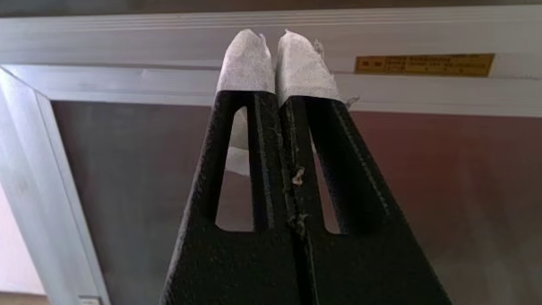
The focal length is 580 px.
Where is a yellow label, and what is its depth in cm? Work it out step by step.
Pixel: (423, 65)
Endpoints: (354, 68), (492, 65)
Apparent size = √((492 − 354)² + (68 − 65)²) = 138 px
Physical size ≈ 8.8 cm
Depth = focal length × physical size ÷ apparent size = 580 × 8.8 ÷ 138 = 37.0 cm
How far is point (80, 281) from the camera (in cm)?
58.8
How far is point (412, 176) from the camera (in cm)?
44.5
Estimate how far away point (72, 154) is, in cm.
47.3
